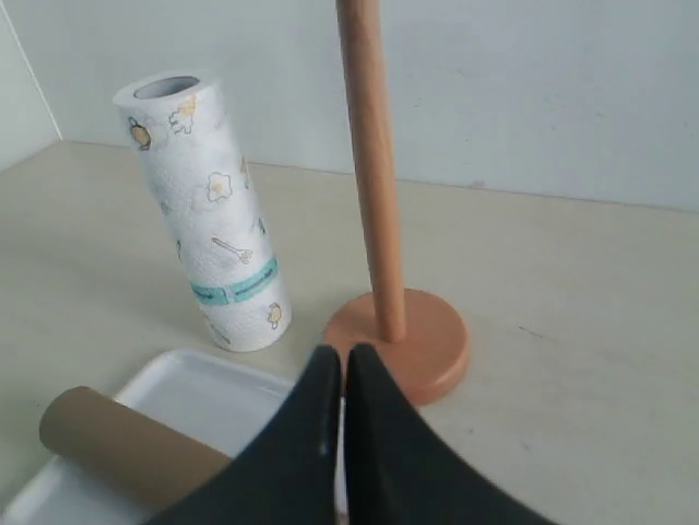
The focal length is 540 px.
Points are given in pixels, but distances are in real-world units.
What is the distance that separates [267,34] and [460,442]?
0.556m

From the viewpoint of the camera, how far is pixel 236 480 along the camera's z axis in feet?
0.221

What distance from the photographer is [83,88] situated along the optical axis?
37.48 inches

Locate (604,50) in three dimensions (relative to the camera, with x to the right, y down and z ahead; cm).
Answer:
(25.0, -18.4, 52.9)

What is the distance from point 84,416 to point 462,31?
505 millimetres

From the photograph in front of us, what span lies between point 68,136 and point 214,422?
0.837m

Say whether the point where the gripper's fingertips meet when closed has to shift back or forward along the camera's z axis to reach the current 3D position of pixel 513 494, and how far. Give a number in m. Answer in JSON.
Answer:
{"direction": "forward", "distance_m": 0.235}

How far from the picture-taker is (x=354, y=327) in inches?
18.82

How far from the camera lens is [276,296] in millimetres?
497

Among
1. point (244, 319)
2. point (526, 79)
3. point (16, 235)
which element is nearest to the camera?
point (244, 319)

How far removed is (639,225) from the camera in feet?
1.885

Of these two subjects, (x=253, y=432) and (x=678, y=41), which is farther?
(x=678, y=41)

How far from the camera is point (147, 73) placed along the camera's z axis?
2.818 feet

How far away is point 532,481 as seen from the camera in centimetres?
36.0

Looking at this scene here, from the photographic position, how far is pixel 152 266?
64.5 centimetres

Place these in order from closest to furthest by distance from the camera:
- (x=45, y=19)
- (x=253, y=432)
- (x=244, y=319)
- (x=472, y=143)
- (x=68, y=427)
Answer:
(x=68, y=427) → (x=253, y=432) → (x=244, y=319) → (x=472, y=143) → (x=45, y=19)

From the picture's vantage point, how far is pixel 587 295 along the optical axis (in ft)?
1.637

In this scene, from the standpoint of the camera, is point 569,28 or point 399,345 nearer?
point 399,345

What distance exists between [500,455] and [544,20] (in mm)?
410

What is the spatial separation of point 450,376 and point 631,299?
7.57 inches

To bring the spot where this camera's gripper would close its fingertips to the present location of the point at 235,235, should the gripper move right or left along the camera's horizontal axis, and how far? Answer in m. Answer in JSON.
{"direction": "left", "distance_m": 0.092}

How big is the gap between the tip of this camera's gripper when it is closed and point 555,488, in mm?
301

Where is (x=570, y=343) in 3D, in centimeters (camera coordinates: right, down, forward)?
(18.6, 8.7, 45.4)

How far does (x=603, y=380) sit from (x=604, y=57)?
0.313m

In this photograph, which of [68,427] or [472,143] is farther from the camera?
[472,143]

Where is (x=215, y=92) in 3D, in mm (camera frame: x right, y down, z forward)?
(-99, -110, 403)

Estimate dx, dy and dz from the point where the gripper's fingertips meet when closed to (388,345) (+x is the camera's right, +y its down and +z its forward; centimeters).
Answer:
(3.4, 5.7, 33.5)
